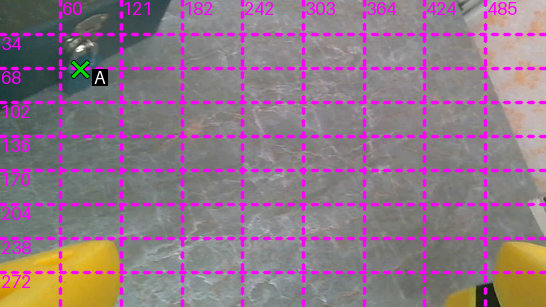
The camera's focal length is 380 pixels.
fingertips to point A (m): 0.214
